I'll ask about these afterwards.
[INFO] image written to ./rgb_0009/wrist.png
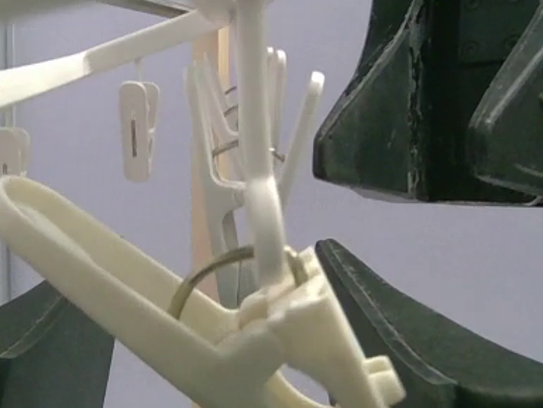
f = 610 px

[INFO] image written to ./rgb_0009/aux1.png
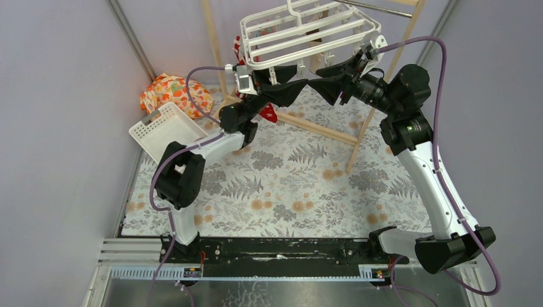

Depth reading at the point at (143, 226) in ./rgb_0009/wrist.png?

74.8 cm

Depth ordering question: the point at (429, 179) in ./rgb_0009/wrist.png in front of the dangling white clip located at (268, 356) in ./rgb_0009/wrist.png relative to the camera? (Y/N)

N

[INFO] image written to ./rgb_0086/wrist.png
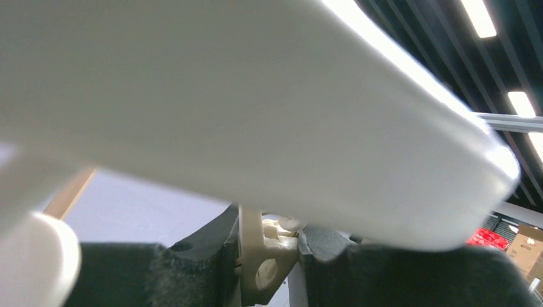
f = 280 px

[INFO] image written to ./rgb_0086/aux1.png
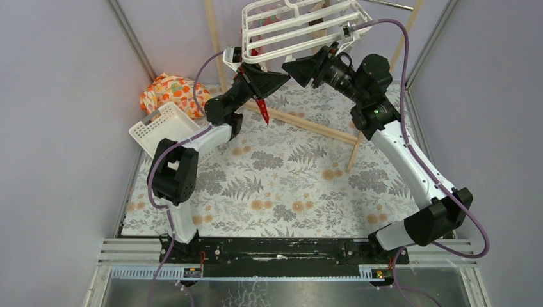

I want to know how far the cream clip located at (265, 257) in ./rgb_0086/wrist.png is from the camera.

7.6 cm

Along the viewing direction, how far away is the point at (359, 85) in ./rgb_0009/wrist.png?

19.1 cm

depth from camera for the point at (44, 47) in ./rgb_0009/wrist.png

72.4 cm

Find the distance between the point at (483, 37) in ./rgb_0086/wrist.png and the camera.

193.6 cm

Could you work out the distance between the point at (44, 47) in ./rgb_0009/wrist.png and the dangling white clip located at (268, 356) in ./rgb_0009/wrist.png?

72.9 cm

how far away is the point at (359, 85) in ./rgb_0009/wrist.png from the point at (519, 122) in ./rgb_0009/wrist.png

5.0 cm

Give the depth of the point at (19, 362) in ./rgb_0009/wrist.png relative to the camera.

7.4 cm

